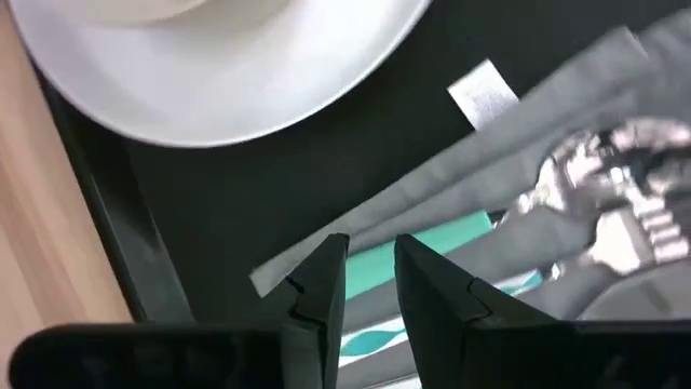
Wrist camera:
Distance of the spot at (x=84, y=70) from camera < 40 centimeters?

yes

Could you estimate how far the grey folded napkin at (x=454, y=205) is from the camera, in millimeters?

Somewhere near 174 millimeters.

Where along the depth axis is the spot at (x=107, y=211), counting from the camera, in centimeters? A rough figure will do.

I'd estimate 20 centimeters.

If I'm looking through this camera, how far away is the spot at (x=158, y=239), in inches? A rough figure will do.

About 8 inches from the camera.

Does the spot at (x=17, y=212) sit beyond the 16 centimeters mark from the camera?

yes

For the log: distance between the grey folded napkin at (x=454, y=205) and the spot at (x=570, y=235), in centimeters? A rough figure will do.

5 centimeters or so.

